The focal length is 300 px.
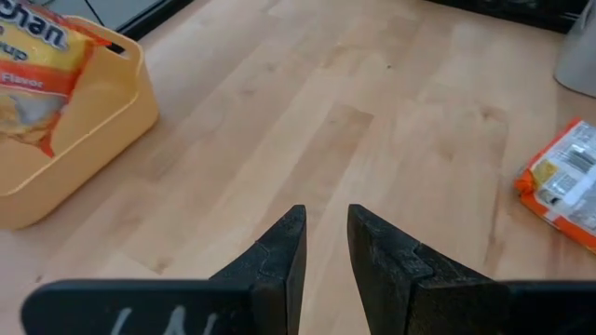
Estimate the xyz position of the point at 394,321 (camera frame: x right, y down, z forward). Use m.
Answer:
(0.021, 0.034, 0.067)

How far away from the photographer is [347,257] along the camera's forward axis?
0.25 meters

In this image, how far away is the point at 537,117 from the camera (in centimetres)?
34.0

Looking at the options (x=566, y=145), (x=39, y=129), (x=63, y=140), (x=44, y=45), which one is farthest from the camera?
(x=63, y=140)

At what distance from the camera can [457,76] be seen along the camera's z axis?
379 mm

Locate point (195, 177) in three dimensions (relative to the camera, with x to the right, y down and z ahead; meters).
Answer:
(-0.104, 0.007, 0.297)

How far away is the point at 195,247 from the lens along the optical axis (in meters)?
0.26

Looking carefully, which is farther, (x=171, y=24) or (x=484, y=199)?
(x=171, y=24)

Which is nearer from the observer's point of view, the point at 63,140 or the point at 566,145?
the point at 566,145

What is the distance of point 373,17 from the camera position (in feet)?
1.49

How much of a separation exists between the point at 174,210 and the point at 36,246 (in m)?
0.12

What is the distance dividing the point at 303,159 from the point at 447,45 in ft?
0.92

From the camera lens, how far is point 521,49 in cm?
40.9

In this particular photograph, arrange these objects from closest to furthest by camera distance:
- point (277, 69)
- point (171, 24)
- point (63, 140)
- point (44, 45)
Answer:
point (44, 45), point (63, 140), point (277, 69), point (171, 24)

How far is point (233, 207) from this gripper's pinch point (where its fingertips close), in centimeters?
18.5

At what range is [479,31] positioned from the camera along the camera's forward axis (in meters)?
0.43

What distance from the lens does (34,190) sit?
0.24 meters

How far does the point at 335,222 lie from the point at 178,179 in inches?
6.25

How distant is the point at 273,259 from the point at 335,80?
340mm

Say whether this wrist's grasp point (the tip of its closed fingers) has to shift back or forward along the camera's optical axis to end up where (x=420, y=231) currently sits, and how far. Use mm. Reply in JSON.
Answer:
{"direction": "forward", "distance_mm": 155}

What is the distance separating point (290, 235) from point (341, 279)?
181 millimetres

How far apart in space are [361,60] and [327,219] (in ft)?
0.77

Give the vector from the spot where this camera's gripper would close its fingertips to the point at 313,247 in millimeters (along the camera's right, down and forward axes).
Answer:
(1, 47, 148)

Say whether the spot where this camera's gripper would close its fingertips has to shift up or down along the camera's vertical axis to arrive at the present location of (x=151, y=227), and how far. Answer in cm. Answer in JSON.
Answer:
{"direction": "down", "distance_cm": 3.2}

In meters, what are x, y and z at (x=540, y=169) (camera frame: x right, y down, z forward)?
(0.211, -0.001, 0.263)

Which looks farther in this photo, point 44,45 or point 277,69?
point 277,69

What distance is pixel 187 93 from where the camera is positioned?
1.196ft
